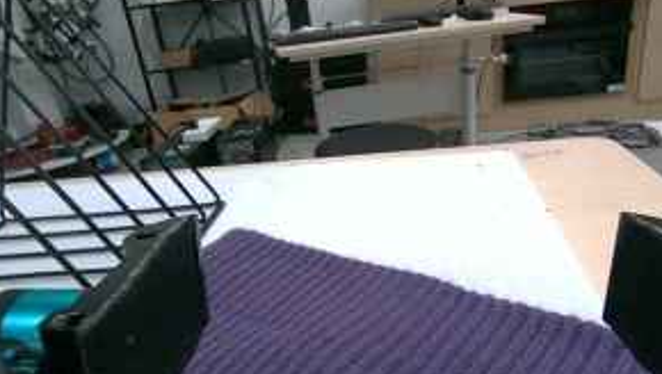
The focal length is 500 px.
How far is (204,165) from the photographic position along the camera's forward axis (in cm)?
178.4

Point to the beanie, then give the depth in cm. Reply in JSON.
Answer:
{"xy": [384, 368], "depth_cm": 18.4}

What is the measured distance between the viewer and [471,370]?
18.1 cm

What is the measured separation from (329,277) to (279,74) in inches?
111.49

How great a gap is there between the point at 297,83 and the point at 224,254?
2.779 metres

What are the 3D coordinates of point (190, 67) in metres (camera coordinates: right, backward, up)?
(-0.880, -3.227, 0.751)

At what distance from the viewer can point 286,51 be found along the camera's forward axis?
1.463 meters

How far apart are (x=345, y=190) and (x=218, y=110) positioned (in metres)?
2.447

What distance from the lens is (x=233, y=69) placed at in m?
3.370

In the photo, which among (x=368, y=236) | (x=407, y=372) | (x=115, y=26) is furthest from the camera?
(x=115, y=26)

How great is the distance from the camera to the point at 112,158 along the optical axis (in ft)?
9.758

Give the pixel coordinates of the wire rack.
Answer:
(7, 153)

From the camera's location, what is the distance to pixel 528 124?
8.619ft

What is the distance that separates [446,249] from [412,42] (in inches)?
50.45

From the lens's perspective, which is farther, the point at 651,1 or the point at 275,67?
the point at 275,67

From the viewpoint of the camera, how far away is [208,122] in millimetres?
1912

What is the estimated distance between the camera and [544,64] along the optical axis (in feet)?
8.315

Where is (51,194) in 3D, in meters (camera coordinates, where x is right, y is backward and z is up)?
(-0.262, -0.477, -0.008)

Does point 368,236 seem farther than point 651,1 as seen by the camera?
No
